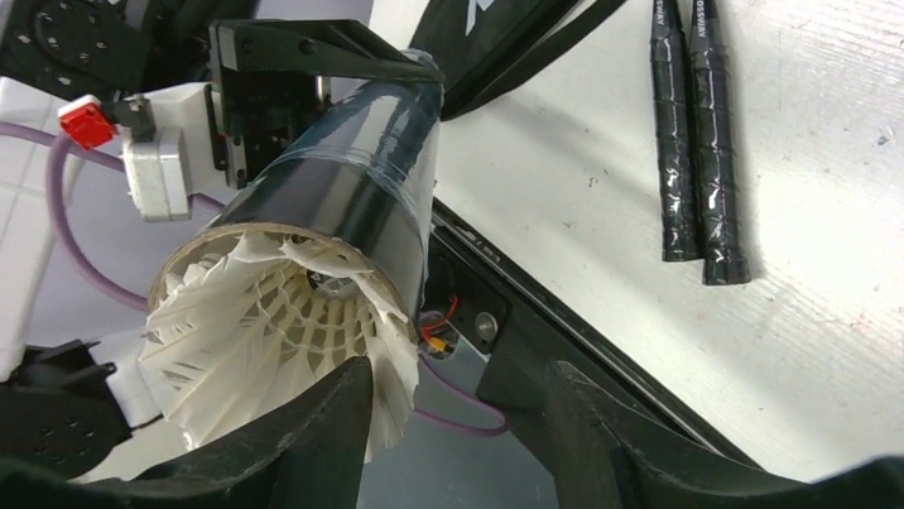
Prompt: Trimming one side off the image so that the white shuttlecock stays in, which side goes, the right or left?
A: right
B: left
Response: A

Prompt: From the camera's perspective, if the gripper moves sideways to knock the white shuttlecock aside, is the gripper side farthest from the white shuttlecock its right or left?
A: right
B: left
Response: A

